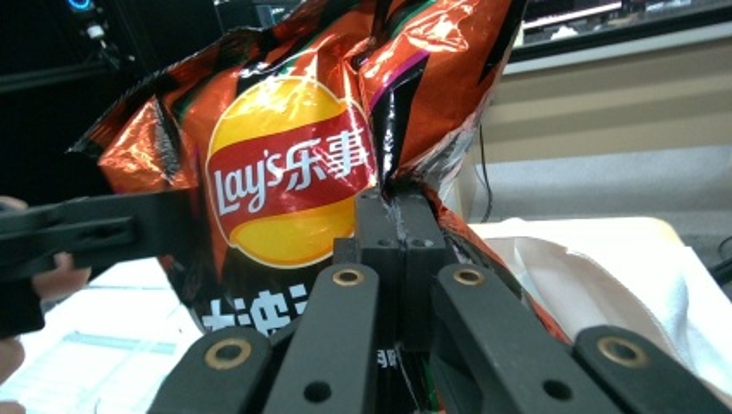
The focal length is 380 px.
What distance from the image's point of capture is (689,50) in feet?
3.88

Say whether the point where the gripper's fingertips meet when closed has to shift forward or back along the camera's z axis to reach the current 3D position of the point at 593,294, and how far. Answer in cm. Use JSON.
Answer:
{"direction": "forward", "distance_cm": 8.0}

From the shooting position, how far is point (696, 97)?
4.058 feet

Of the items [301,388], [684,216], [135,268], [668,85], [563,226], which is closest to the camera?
[301,388]

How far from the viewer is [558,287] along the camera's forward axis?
0.21m

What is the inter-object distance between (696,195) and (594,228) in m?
1.63

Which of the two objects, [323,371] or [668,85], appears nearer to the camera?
[323,371]

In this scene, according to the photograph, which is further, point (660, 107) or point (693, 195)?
point (693, 195)

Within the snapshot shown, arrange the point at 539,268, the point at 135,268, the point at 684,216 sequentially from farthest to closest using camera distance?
the point at 684,216, the point at 135,268, the point at 539,268

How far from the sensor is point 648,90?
1263 mm

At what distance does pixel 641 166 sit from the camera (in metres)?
1.93

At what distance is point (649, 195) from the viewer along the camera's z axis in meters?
1.69

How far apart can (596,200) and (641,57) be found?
0.73 m

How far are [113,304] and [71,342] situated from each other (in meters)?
0.07

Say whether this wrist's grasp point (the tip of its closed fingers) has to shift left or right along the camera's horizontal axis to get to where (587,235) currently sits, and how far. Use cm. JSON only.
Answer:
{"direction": "right", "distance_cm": 25.3}

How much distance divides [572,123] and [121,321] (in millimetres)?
1476

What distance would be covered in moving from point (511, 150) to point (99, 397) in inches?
57.45

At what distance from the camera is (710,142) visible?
128.8cm

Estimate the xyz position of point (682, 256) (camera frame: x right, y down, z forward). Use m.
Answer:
(0.302, 0.047, 0.354)

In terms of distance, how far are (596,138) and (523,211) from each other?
1.770 ft

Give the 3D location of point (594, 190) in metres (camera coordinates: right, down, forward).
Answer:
(1.137, -0.079, 1.848)

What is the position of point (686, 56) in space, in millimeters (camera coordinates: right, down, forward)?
(1026, -482, 1192)

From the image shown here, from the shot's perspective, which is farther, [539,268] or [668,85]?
[668,85]

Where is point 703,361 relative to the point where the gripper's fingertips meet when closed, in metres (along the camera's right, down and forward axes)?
(0.228, 0.102, 0.149)

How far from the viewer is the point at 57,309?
0.57 metres

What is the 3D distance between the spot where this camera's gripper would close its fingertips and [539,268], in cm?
13.9

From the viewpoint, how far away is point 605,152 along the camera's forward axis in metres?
1.40
